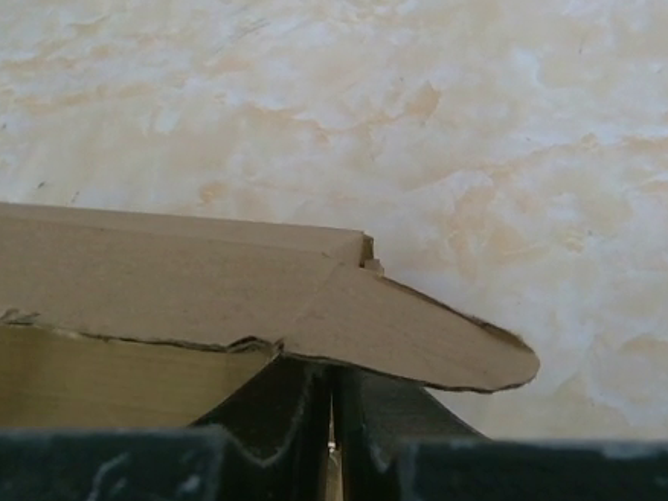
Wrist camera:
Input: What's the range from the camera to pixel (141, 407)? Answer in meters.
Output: 0.216 meters
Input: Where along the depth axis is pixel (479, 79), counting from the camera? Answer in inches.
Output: 11.3 inches
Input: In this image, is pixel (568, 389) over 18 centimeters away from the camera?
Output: yep
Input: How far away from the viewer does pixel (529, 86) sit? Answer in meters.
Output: 0.280 meters
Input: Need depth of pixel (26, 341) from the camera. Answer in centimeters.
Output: 21.6 centimeters
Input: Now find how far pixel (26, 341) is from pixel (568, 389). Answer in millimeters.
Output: 198 millimeters
